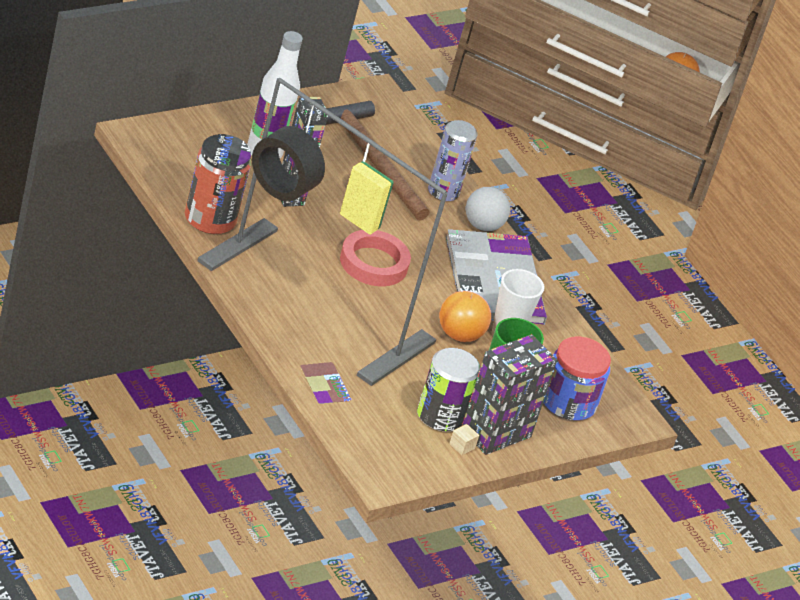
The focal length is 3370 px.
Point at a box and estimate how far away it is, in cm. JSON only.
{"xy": [509, 393], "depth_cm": 496.8}
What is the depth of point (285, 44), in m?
5.336
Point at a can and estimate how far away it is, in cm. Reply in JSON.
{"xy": [453, 159], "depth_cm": 542.6}
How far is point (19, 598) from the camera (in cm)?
564.5
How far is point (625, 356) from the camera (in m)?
6.476
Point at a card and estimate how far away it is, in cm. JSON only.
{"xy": [325, 383], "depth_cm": 508.4}
